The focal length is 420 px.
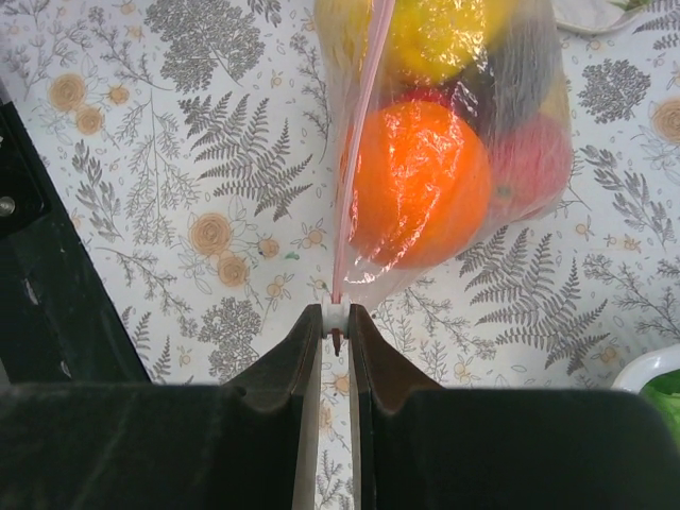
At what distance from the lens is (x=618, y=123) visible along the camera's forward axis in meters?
0.365

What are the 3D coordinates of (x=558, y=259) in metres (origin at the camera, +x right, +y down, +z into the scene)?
(0.188, 0.000, 0.357)

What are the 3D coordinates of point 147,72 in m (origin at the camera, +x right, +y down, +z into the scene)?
(-0.193, -0.186, 0.412)

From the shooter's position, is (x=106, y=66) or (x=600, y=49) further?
(x=106, y=66)

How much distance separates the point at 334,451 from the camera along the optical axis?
35.8 centimetres

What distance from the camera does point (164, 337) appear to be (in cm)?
38.2

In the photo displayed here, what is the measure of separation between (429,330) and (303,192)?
167 mm

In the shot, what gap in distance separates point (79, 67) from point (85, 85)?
0.071ft

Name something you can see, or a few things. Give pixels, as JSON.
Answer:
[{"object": "zipper", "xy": [356, 137]}, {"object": "orange", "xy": [419, 181]}, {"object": "lemon", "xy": [437, 37]}, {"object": "red fruit", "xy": [531, 154]}]

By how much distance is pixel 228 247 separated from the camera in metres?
0.385

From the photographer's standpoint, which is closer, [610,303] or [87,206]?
[610,303]

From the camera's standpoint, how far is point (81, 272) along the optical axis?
15.62 inches

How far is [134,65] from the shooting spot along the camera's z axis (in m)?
0.414

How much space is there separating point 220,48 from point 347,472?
413 mm

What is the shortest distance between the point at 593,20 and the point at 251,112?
0.324 metres

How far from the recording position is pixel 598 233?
357 millimetres

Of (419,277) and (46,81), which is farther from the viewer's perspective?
(46,81)

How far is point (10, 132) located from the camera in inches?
16.46
